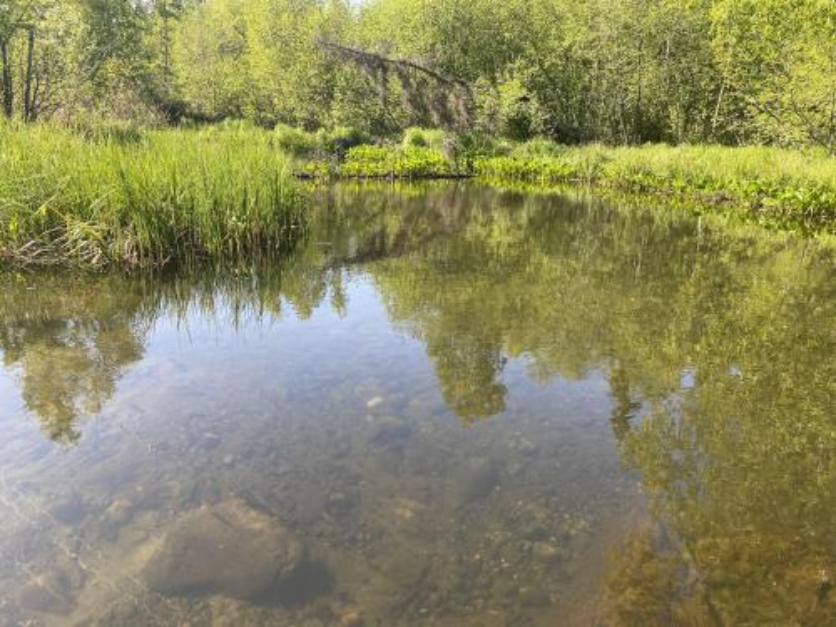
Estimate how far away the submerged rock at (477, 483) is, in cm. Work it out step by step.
Opposite edges: (477, 456), (477, 501)
Real size ~ 21.3 cm
Apparent size = 501 - 456 = 45 px
Focal length ~ 640 px
Depth = focal length * real size / apparent size = 640 * 21.3 / 45 = 302.9 cm
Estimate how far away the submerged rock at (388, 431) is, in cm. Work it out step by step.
Opposite edges: (370, 431), (411, 431)
Real size ~ 22.5 cm
Apparent size = 411 - 370 = 41 px
Depth = focal length * real size / apparent size = 640 * 22.5 / 41 = 351.2 cm
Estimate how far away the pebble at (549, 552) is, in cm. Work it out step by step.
Opposite edges: (532, 549), (563, 556)
Real size ~ 12.3 cm
Apparent size = sqrt((563 - 532)**2 + (556 - 549)**2) = 32 px
Depth = focal length * real size / apparent size = 640 * 12.3 / 32 = 246.0 cm
